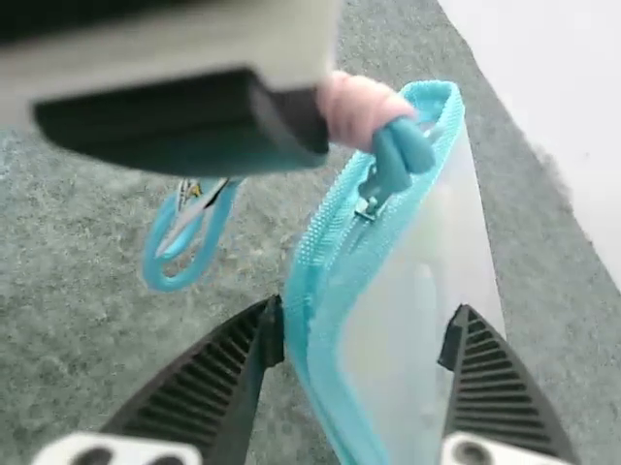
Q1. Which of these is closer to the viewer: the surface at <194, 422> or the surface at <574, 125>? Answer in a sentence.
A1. Of the surface at <194, 422> and the surface at <574, 125>, the lower depth value goes to the surface at <194, 422>.

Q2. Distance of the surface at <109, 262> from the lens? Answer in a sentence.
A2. The camera sees the surface at <109, 262> at a depth of 230 millimetres.

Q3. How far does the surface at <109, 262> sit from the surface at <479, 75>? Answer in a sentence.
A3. In the real scene, the surface at <479, 75> and the surface at <109, 262> are separated by 385 millimetres, point to point.

